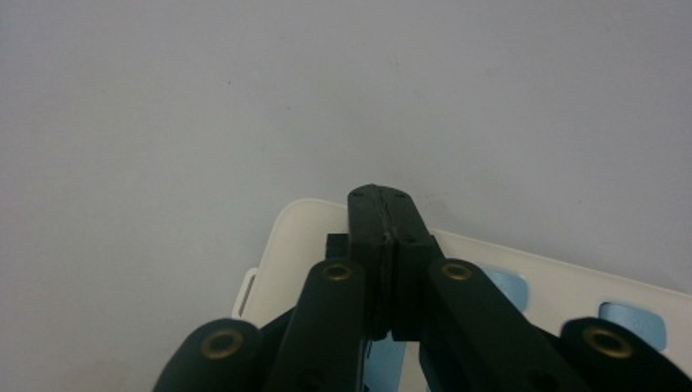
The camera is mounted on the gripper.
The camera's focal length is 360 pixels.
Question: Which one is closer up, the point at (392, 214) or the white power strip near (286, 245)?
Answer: The point at (392, 214).

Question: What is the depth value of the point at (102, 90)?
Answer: 6.5in.

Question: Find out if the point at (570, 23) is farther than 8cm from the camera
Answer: Yes.

